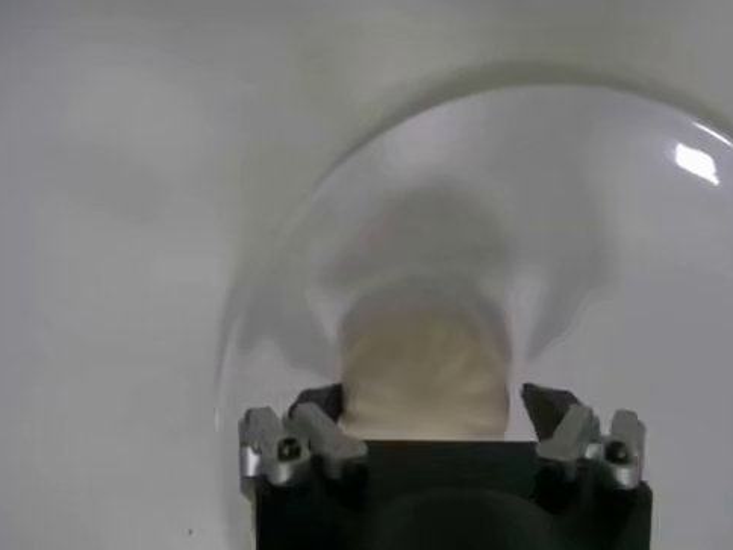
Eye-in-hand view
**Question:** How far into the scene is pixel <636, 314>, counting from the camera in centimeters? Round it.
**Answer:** 24 cm.

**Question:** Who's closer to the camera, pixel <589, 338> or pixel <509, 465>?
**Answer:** Pixel <509, 465>.

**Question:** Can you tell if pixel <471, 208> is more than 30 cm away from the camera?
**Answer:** No.

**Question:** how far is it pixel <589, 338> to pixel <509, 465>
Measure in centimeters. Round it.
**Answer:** 12 cm.

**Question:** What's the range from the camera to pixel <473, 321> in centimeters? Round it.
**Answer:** 25 cm.

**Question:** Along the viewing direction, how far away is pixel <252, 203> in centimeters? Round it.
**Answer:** 25 cm.

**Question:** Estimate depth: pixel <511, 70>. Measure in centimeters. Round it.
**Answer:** 24 cm.

